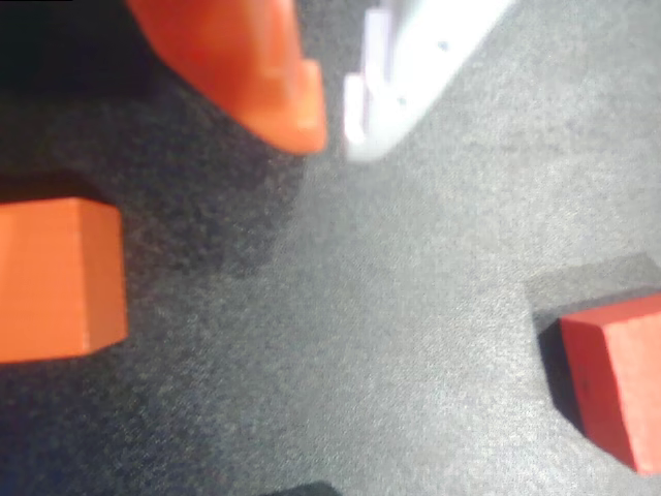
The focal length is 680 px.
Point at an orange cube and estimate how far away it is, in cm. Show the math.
Pixel: (57, 279)
Endpoints: (55, 198), (64, 358)
Apparent size = √((64 - 55)² + (358 - 198)²) = 160 px
Physical size ≈ 3.0 cm
Distance = focal length × physical size / apparent size = 680 × 3.0 / 160 = 12.8 cm
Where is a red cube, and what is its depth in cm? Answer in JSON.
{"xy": [620, 372], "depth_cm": 12.6}
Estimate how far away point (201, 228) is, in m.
0.155
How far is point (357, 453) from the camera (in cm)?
15.3
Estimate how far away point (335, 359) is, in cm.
15.4
